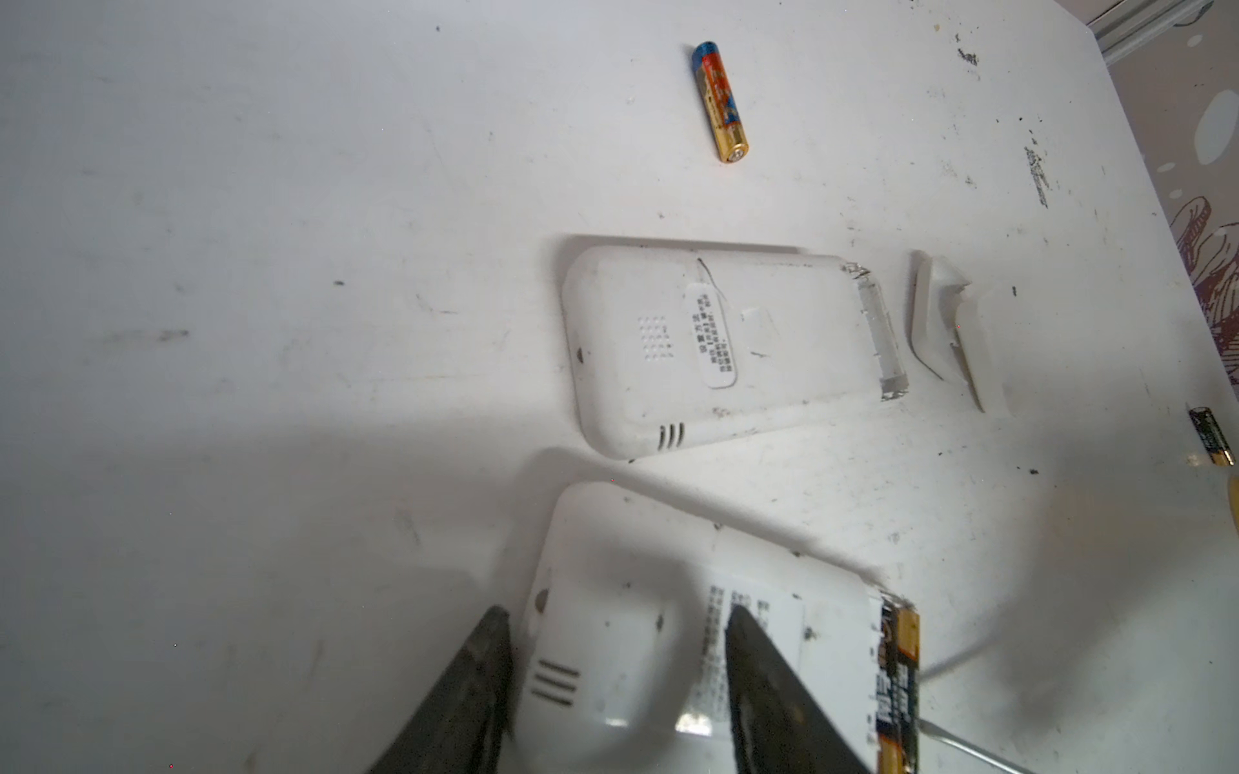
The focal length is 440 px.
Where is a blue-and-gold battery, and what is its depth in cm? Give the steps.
Pixel: (707, 62)
Edge pixels: (701, 45), (737, 160)
Size in the image = √((737 - 701)² + (160 - 45)²) = 121 px
Real size ≈ 4.3 cm
Distance from the camera = focal length × real size / size in the image = 440 × 4.3 / 121 = 15.6 cm
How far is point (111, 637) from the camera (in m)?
0.073
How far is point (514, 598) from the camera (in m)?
0.101
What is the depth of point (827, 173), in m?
0.193
